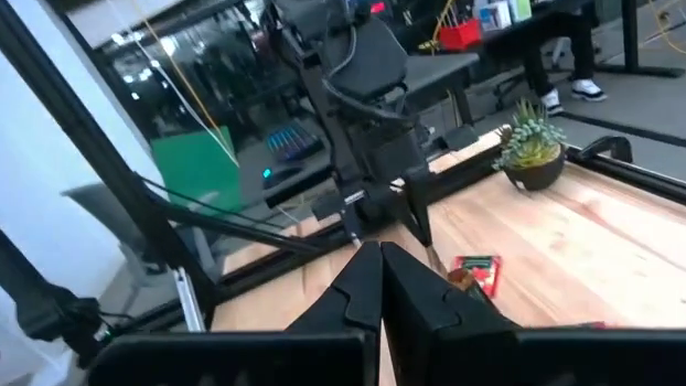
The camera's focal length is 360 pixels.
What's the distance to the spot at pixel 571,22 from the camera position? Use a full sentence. The spot at pixel 571,22 lies at roughly 2.63 m from the camera.
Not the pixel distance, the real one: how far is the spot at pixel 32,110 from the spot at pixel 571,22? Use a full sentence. A string stretched from the spot at pixel 32,110 to the spot at pixel 571,22 would measure 4.21 m.
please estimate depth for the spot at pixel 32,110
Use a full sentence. The picture puts the spot at pixel 32,110 at a depth of 2.82 m.
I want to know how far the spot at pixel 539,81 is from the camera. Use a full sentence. From where the picture was taken, the spot at pixel 539,81 is about 2.88 m away.
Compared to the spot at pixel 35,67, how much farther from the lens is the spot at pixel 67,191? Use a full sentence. The spot at pixel 67,191 is farther from the camera than the spot at pixel 35,67 by 1.37 m.
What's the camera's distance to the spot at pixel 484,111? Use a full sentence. Relative to the camera, the spot at pixel 484,111 sits at a depth of 3.24 m.
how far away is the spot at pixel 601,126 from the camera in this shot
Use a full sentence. The spot at pixel 601,126 has a depth from the camera of 2.32 m.
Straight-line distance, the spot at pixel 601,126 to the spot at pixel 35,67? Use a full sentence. In the real scene, the spot at pixel 601,126 and the spot at pixel 35,67 are separated by 2.82 m, point to point.
